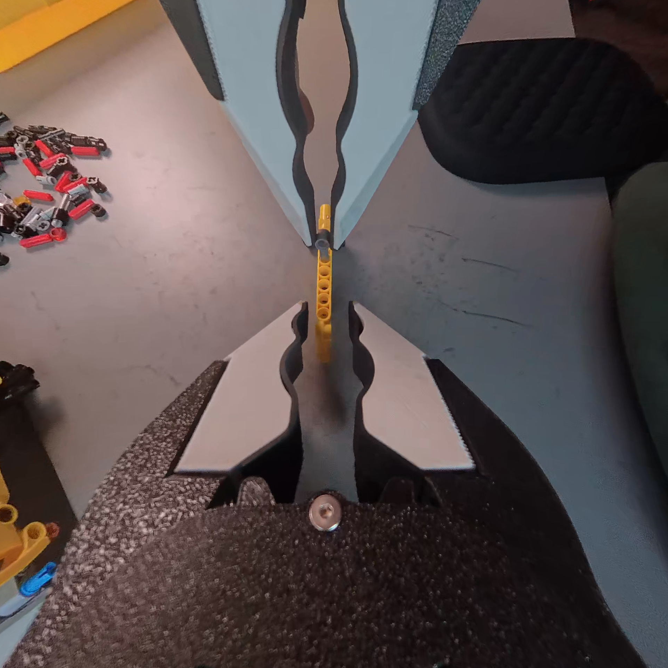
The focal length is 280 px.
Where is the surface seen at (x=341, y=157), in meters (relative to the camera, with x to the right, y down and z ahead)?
(0.003, -0.065, 0.103)

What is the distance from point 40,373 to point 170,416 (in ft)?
0.446

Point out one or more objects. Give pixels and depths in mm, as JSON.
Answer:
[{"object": "yellow beam", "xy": [324, 286], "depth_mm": 148}, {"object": "black chair seat", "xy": [542, 108], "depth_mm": 200}]

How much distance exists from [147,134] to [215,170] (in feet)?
0.198

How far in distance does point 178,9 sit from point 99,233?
150 millimetres

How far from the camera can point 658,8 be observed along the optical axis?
1541 mm

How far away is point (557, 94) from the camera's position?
205mm

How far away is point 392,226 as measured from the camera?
0.189 m

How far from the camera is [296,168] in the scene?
0.109 m

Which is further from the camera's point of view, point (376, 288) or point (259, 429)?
point (376, 288)

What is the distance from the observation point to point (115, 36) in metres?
0.234

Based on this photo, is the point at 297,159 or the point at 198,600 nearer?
the point at 198,600

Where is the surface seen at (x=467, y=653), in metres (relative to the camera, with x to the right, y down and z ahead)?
(0.018, 0.043, 0.038)

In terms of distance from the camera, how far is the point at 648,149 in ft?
0.655

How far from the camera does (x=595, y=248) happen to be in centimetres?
18.9

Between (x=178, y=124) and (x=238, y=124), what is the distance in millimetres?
163

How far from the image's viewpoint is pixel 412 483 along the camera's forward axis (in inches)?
2.37

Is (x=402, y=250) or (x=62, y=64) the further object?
(x=62, y=64)
